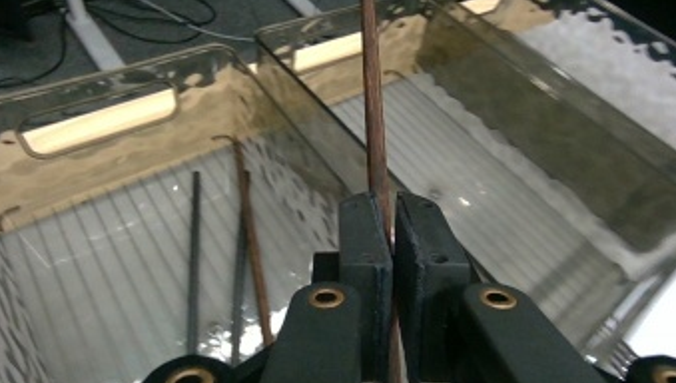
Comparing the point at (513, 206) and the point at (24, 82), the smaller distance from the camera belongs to the point at (513, 206).
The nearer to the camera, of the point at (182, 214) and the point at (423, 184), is the point at (182, 214).
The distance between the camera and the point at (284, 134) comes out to 24.6 centimeters.
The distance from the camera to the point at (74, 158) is 25.2 centimeters.
